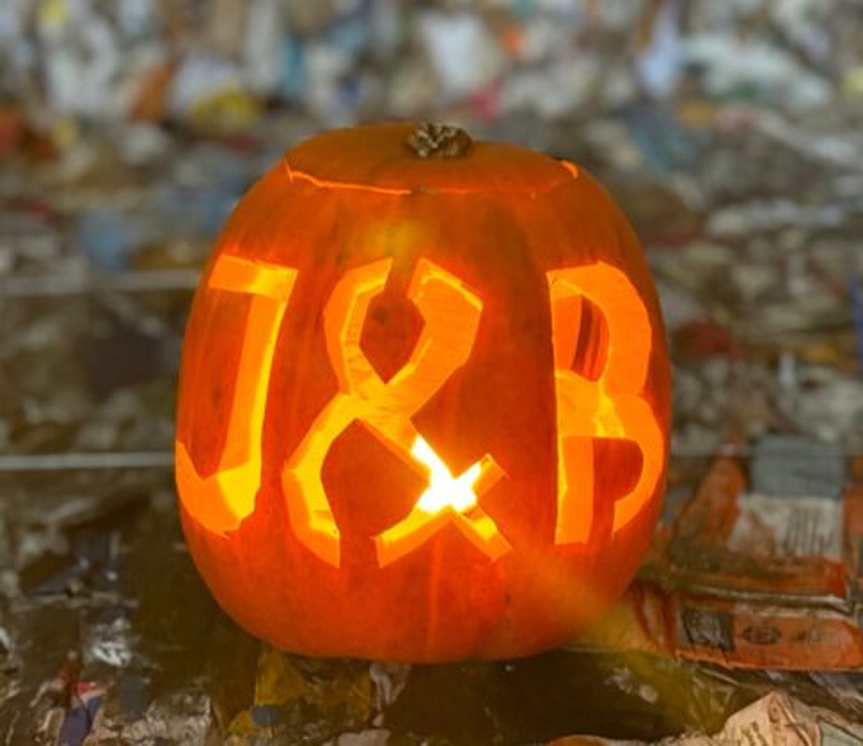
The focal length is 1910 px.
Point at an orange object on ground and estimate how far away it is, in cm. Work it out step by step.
Location: (421, 402)
Endpoints: (395, 658), (453, 130)
Span in pixels = sqrt((453 - 395)^2 + (658 - 130)^2) = 531 px
Physical span: about 26.7 cm
Depth = focal length * physical span / span in pixels = 1910 * 26.7 / 531 = 96.0 cm
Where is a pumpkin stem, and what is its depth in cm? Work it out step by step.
Location: (439, 141)
Endpoints: (407, 139), (471, 142)
Span in pixels = sqrt((471 - 407)^2 + (142 - 139)^2) = 64 px
Physical span: about 3.3 cm
Depth = focal length * physical span / span in pixels = 1910 * 3.3 / 64 = 98.5 cm
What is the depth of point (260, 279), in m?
0.972
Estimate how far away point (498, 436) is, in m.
0.942
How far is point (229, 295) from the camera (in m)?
0.976
